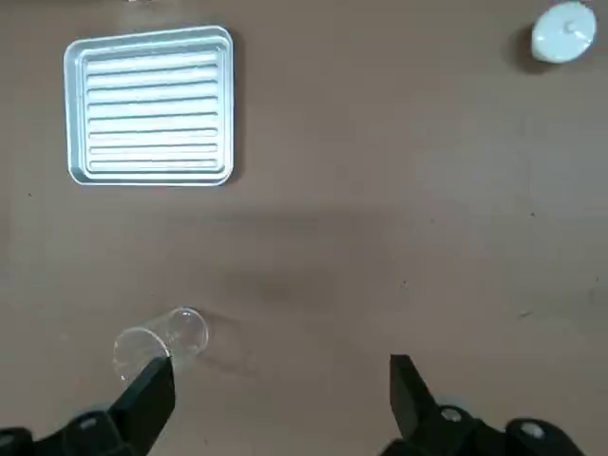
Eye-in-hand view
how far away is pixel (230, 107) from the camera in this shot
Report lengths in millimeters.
460mm.
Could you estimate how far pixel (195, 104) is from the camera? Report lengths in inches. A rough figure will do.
19in.
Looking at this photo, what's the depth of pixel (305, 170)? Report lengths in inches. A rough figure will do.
18in.
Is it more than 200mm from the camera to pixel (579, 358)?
Yes.
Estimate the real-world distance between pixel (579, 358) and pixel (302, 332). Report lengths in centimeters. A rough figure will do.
31cm.
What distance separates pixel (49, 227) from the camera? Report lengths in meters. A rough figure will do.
0.56m.
